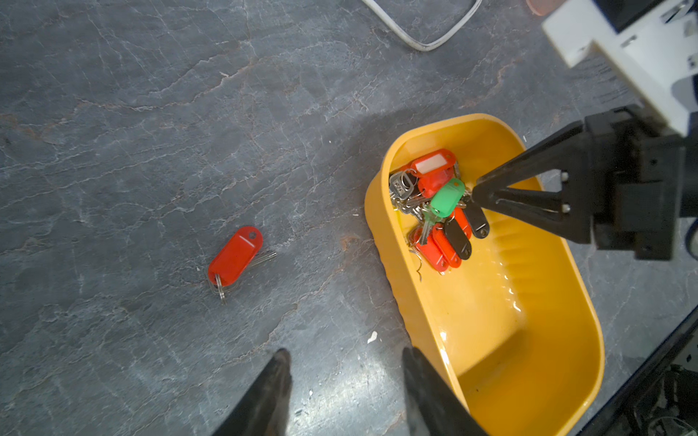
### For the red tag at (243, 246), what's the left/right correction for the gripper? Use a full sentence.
The horizontal offset in the image from the tool tip to the red tag at (243, 246) is 8.2 cm to the left.

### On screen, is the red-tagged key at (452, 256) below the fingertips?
No.

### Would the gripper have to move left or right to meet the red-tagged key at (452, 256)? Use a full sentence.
To center on the red-tagged key at (452, 256), the arm must translate right.

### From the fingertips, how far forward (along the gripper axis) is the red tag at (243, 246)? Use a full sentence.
To be level with the red tag at (243, 246), the gripper must still advance 10.3 cm.

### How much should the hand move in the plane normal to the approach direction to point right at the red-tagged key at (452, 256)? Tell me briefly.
Move 10.8 cm to the right and 5.6 cm down.

